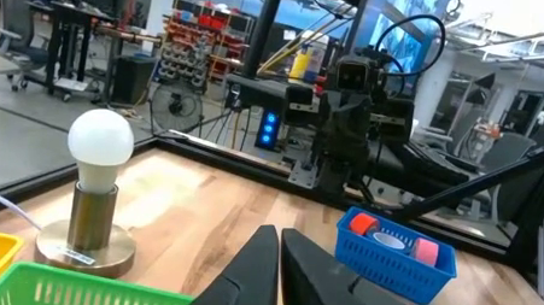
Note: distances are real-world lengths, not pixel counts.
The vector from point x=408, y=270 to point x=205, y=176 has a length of 0.420 metres.
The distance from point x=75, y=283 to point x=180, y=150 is 0.615 metres.
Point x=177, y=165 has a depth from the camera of 0.809 metres.
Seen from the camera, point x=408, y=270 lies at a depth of 0.547 metres.
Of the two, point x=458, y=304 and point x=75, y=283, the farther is point x=458, y=304.
